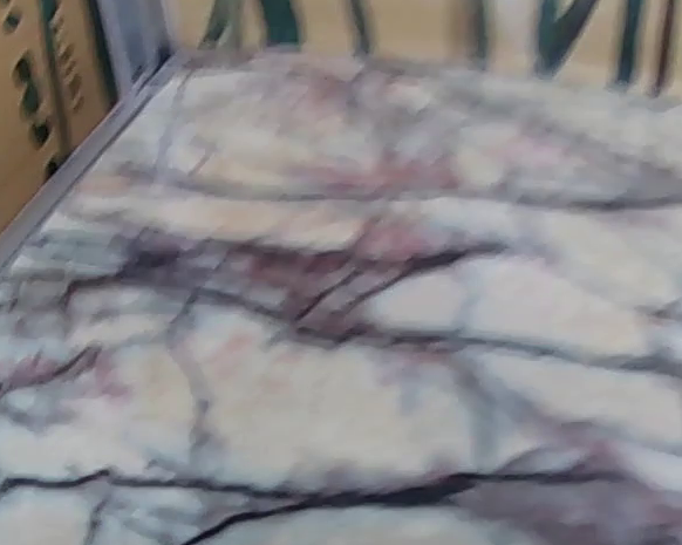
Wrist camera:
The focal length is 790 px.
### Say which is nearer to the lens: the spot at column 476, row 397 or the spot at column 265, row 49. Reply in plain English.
From the camera's viewpoint, the closer of the spot at column 476, row 397 and the spot at column 265, row 49 is the spot at column 476, row 397.

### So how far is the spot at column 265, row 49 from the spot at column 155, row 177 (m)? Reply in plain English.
The estimated distance from the spot at column 155, row 177 to the spot at column 265, row 49 is 0.166 meters.

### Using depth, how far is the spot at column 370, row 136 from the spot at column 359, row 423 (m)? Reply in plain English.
The actual distance between the spot at column 370, row 136 and the spot at column 359, row 423 is close to 0.192 meters.

